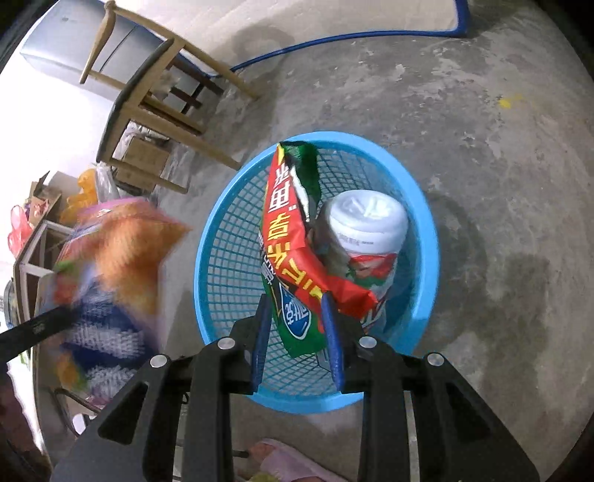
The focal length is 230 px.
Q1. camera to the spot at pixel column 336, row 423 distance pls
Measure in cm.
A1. 31.1 cm from the camera.

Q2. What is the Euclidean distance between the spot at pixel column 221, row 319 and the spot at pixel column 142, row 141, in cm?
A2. ~131.8 cm

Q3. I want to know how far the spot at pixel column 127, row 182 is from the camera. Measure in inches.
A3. Looks like 42.0 in.

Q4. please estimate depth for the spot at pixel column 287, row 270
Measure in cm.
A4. About 13.6 cm.

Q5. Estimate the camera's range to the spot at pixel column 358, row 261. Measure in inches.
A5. It's roughly 5.5 in from the lens.

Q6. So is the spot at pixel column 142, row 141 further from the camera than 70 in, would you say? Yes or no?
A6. no

